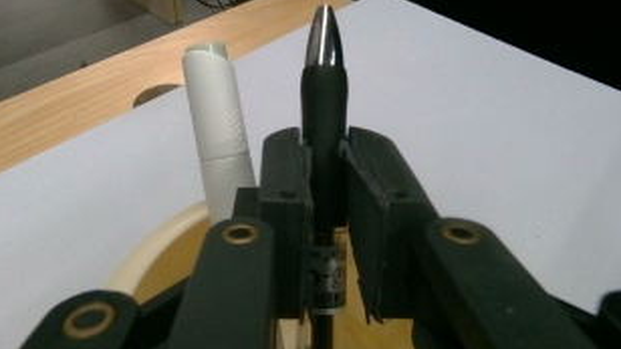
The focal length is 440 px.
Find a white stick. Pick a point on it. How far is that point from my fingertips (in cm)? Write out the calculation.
Where the fingertips would meet: at (316, 170), depth: about 11.4 cm
White stick: at (216, 128), depth: about 9.6 cm
Ahead = object depth - fingertip depth = 9.6 - 11.4 = -1.8 cm
Right of the fingertips: about -2.3 cm
Down from the fingertips: about -1.0 cm
Distance = sqrt(ahead^2 + right^2 + down^2) = sqrt((-1.8)^2 + (-2.3)^2 + (-1.0)^2) = 3.1 cm
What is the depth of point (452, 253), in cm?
6.6
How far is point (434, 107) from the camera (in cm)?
31.1
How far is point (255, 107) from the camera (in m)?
0.303
